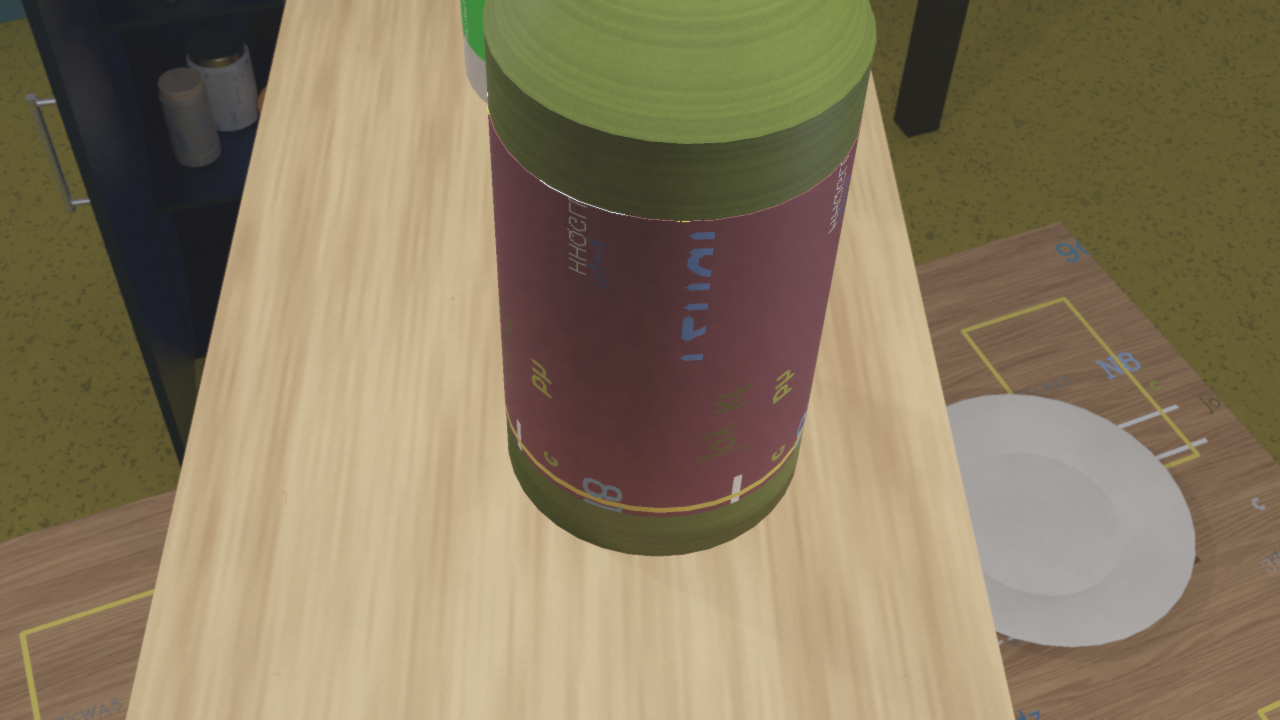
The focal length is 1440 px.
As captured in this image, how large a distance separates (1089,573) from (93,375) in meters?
1.712

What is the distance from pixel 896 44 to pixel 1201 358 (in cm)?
90.2

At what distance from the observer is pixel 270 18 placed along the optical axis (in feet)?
6.897

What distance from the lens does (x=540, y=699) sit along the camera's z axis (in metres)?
0.292

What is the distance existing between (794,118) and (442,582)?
0.134 metres

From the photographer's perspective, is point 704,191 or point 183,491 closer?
point 704,191

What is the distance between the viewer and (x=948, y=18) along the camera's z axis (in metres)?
2.455

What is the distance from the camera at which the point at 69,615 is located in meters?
0.879

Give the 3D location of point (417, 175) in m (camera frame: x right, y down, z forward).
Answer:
(-0.061, -0.051, 0.395)

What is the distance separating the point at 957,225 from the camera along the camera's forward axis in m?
2.492

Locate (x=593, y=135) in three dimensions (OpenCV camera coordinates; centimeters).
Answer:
(-0.7, -3.6, 23.1)

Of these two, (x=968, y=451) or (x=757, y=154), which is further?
(x=968, y=451)

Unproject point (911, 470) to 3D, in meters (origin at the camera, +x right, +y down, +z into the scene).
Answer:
(0.063, 0.026, 0.333)

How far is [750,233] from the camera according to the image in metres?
0.246

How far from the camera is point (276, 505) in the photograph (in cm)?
32.1

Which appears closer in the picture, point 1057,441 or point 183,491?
point 183,491

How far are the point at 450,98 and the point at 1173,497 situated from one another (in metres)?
0.688

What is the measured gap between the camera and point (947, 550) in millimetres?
319

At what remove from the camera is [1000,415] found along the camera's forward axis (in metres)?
0.992

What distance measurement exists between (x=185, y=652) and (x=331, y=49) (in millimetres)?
204

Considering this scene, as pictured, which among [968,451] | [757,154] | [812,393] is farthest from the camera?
[968,451]

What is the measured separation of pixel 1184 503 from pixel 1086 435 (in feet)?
0.255

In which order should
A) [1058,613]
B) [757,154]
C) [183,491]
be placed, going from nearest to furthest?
[757,154] → [183,491] → [1058,613]
